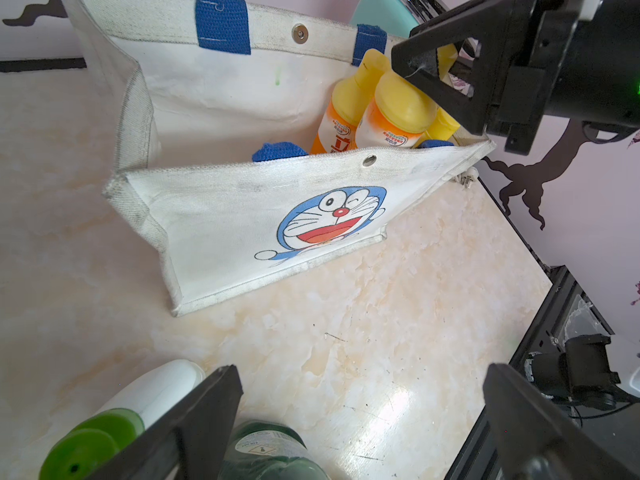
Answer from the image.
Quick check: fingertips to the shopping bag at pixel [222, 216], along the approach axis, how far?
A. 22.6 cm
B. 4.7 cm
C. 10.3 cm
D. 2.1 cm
C
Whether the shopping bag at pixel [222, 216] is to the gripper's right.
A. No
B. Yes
A
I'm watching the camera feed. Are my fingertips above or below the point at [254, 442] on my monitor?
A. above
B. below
A
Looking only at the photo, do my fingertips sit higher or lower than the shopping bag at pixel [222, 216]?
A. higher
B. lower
B
